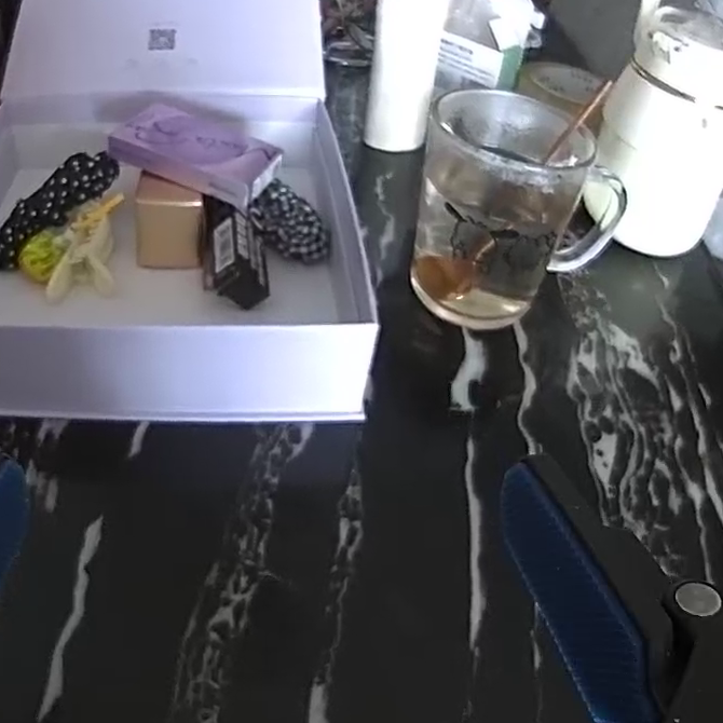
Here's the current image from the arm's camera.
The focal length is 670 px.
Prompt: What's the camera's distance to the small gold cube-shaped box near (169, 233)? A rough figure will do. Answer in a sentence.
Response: The small gold cube-shaped box near (169, 233) appears at a camera distance of 0.36 meters.

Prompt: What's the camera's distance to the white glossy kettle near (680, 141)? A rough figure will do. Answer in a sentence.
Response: The white glossy kettle near (680, 141) appears at a camera distance of 0.35 meters.

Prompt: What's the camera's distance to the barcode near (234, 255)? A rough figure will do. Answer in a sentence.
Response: The barcode near (234, 255) appears at a camera distance of 0.34 meters.

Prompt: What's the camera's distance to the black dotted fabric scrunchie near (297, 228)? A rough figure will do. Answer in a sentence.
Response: The black dotted fabric scrunchie near (297, 228) appears at a camera distance of 0.37 meters.

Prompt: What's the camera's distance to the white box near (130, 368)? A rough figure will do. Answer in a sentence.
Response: The white box near (130, 368) appears at a camera distance of 0.27 meters.

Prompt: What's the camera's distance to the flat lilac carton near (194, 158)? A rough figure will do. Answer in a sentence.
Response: The flat lilac carton near (194, 158) appears at a camera distance of 0.35 meters.

